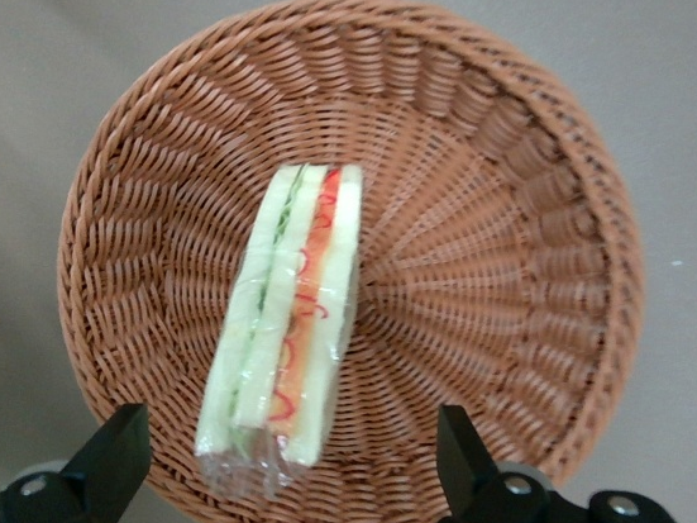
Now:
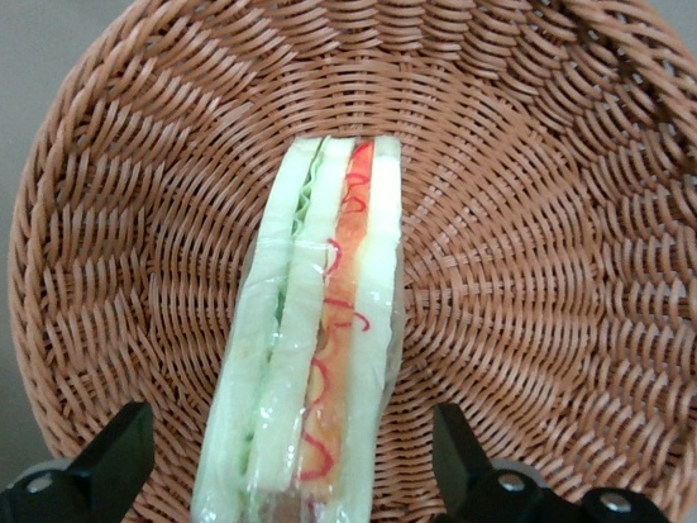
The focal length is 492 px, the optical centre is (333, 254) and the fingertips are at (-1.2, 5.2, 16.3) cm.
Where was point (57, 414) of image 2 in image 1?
[94, 380]
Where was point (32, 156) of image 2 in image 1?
[76, 180]
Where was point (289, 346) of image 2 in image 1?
[266, 328]
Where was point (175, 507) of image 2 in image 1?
[185, 455]
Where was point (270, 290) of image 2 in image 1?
[254, 288]
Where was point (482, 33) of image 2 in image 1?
[428, 84]
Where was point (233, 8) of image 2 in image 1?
[231, 65]
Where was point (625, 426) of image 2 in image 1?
[542, 396]
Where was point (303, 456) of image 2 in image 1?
[271, 404]
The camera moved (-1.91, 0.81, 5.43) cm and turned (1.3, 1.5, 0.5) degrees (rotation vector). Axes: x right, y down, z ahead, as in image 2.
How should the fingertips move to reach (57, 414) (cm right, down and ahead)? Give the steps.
In image 1: (94, 380)
Lens distortion: small
Without the rotation = (94, 380) rotated by (-1.3, -1.5, -0.5) degrees = (78, 396)
Shift in x = 78 - 57 = 21 px
Pixels from centre = 78 - 333 = -255 px
Depth = (focal length · move right - pixels from centre · move ahead) / shift = (492 · (-1.91) - (-255) · 5.43) / 21 = (-939.72 - (-1384.65)) / 21 = 444.93 / 21 = 21.2 cm
Right of the camera = (x - centre x) · depth / focal length = (57 - 333) · 21.2 / 492 = -11.9 cm
Down from the camera = (y - centre y) · depth / focal length = (414 - 254) · 21.2 / 492 = 6.9 cm
From the fingertips = (right, down, depth) - fingertips = (-11.9, 6.9, 21.2) - (-1.2, 5.2, 16.3) = (-10.7, 1.7, 4.9) cm
Between the fingers? no
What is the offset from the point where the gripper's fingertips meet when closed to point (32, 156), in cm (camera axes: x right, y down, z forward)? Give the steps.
In image 1: (76, 180)
Lens distortion: small
Without the rotation = (76, 180) rotated by (-1.3, -1.5, -0.5) degrees = (60, 193)
Shift in y = 193 - 156 = 37 px
Pixels from centre = 193 - 254 = -61 px
Depth = (focal length · move down - pixels from centre · move ahead) / shift = (492 · 0.81 - (-61) · 5.43) / 37 = (398.52 - (-331.23)) / 37 = 729.75 / 37 = 19.7 cm
Right of the camera ≈ -12.2 cm
Down from the camera ≈ -4.0 cm
From the fingertips = (right, down, depth) - fingertips = (-12.2, -4.0, 19.7) - (-1.2, 5.2, 16.3) = (-11.0, -9.2, 3.4) cm
Between the fingers? no
